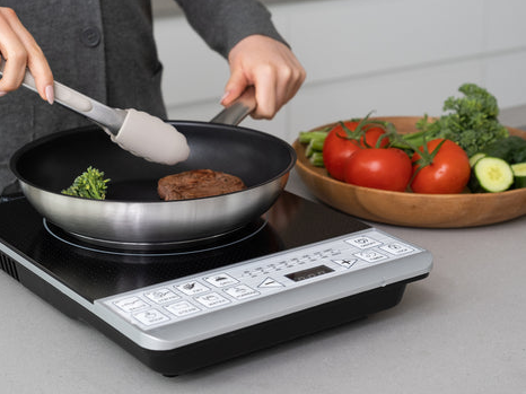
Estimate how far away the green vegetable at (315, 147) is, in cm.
197.3
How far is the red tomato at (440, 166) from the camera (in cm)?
183.0
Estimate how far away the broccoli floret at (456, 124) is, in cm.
192.1
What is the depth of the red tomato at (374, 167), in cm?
183.3
